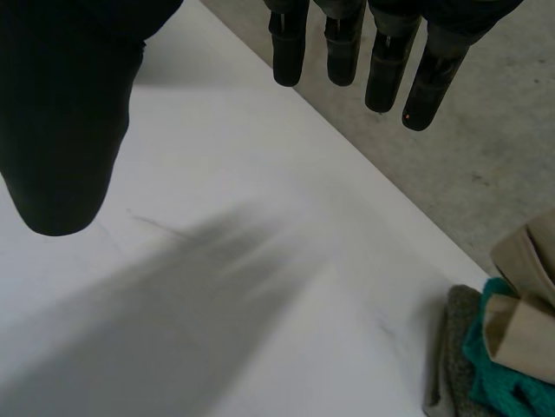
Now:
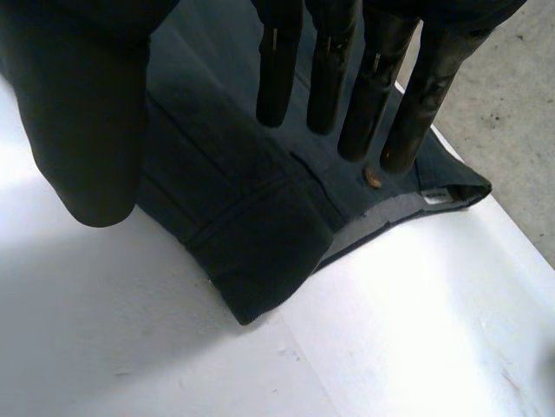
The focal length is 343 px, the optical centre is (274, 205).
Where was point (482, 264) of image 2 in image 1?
[370, 241]
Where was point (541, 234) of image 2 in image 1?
[430, 205]
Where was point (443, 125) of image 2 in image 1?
[339, 124]
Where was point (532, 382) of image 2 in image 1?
[407, 327]
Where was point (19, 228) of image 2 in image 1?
out of view
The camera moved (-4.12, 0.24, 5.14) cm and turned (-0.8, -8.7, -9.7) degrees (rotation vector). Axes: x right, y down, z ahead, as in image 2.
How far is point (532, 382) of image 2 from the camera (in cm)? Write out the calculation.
In image 1: (407, 327)
Lens distortion: small
With the camera's turn undone = (407, 327) rotated by (0.8, 8.7, 9.7) degrees = (446, 356)
Disparity in x = 446 - 532 = -86 px
Pixels from centre = 446 - 274 = 172 px
Depth = (focal length × move right - pixels from centre × move ahead) / disparity = (343 × (-4.12) - 172 × 5.14) / (-86) = (-1413.16 - 884.08) / (-86) = -2297.24 / (-86) = 26.7 cm
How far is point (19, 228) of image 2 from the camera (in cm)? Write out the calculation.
In image 1: out of view, so can't triangulate
Depth by eye ≈ 11.4 cm
